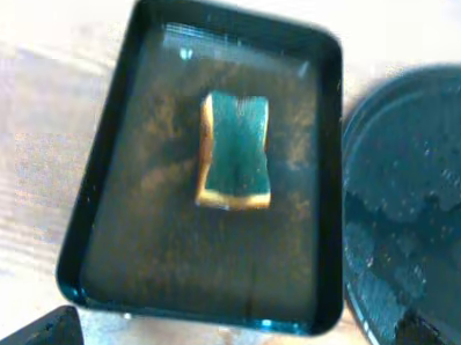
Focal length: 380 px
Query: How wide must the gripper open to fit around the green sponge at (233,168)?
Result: Probably around 51 millimeters.
